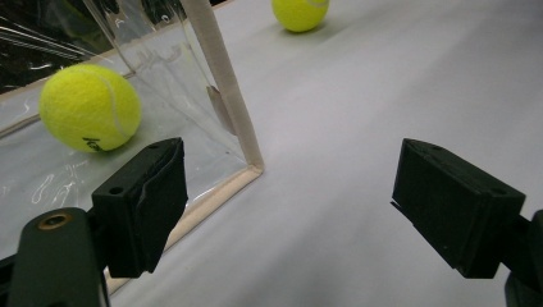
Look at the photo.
- Is the surface at (448,113) nearer the camera than the surface at (447,32) is? (Y/N)
- Y
- What depth does the camera see the surface at (480,23) at? Give it in cm.
- Around 29.4 cm.
- Would the surface at (219,224) be more than 10 cm from the camera in this shot? (Y/N)
- Y
- Camera distance of the surface at (443,110)? Give it in cm.
- Its depth is about 20.3 cm.
